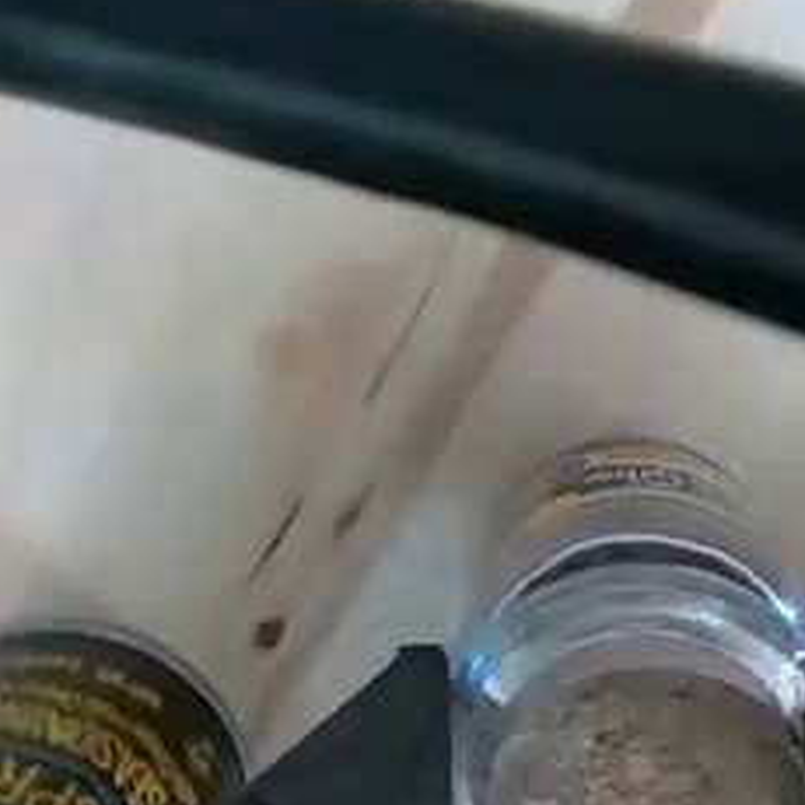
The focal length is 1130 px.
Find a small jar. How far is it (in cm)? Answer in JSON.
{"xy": [635, 649], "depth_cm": 9.4}
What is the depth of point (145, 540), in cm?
15.6
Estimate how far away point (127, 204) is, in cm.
14.1
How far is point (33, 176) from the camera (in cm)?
14.0
